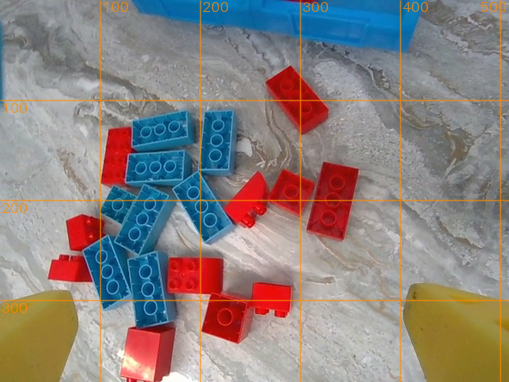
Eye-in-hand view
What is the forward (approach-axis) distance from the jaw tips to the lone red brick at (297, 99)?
Looks like 0.260 m.
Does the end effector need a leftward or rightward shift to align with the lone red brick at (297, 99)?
Right, I think.
